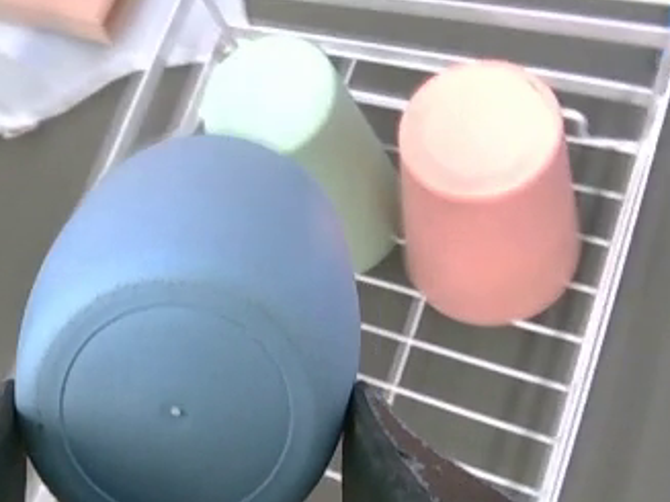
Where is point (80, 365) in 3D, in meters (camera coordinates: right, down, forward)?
(-0.039, 0.018, 0.120)

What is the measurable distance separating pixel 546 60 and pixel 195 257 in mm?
436

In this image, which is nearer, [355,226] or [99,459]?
[99,459]

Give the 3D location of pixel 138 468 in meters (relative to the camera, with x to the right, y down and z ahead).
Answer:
(-0.032, 0.035, 0.125)

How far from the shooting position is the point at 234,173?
0.488 ft

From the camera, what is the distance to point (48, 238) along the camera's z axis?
55.5cm

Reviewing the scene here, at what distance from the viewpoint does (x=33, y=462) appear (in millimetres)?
121

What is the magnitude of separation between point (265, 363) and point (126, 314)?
0.023m

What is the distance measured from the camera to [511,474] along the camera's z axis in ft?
1.436

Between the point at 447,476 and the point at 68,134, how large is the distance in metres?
0.535

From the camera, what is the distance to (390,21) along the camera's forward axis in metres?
0.551

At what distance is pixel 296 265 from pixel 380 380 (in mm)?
344

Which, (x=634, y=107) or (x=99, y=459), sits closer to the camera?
(x=99, y=459)

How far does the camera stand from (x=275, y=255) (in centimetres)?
13.2

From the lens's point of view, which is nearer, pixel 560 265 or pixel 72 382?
pixel 72 382

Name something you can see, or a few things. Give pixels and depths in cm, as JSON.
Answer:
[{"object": "salmon pink cup", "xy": [490, 187], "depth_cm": 31.2}, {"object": "pale green cup", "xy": [298, 128], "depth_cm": 33.8}, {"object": "light blue cup", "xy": [183, 341], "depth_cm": 12.1}]

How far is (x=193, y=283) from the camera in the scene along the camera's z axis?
12.0 cm

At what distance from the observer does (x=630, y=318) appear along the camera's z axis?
455mm
